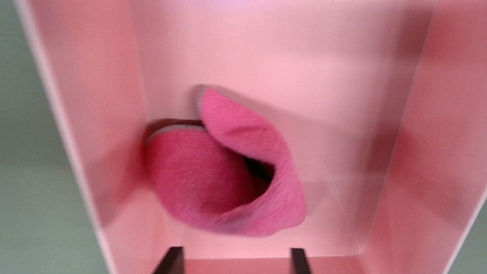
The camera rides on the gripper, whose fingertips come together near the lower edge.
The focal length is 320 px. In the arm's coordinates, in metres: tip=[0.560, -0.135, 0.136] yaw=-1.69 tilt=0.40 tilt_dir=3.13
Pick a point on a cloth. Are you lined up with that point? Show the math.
Cloth: at (230, 167)
Going straight down, the gripper lands at: (239, 164)
Gap right in the picture ≈ -0.007 m
Gap up in the picture ≈ 0.000 m
Picture right, in the arm's axes = (cos(yaw), sin(yaw)) = (cos(-1.69), sin(-1.69)) = (-0.119, -0.993)
Picture up, in the arm's axes = (-sin(yaw), cos(yaw)) = (0.993, -0.119)
Move = gap right × picture right + gap up × picture up = -0.007 × (-0.119, -0.993) + 0.000 × (0.993, -0.119) = (0.001, 0.007) m
New position = tip + move = (0.560, -0.135) + (0.001, 0.007) = (0.561, -0.128) m
Distance to move = √(0.001² + 0.007²) = 0.007 m
Lined up (within 0.02 m)? 0.007 < 0.02, so yes
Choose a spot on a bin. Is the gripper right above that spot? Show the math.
Bin: at (403, 116)
Going straight down, the gripper lands at: (239, 164)
Gap right in the picture ≈ 0.144 m
Gap up in the picture ≈ 0.022 m
Picture right, in the arm's axes = (cos(yaw), sin(yaw)) = (cos(-1.69), sin(-1.69)) = (-0.119, -0.993)
Picture up, in the arm's axes = (-sin(yaw), cos(yaw)) = (0.993, -0.119)
Move = gap right × picture right + gap up × picture up = 0.144 × (-0.119, -0.993) + 0.022 × (0.993, -0.119) = (0.005, -0.146) m
New position = tip + move = (0.560, -0.135) + (0.005, -0.146) = (0.565, -0.281) m
Distance to move = √(0.005² + (-0.146)²) = 0.146 m
Lined up (within 0.02 m)? 0.146 ≥ 0.02, so no
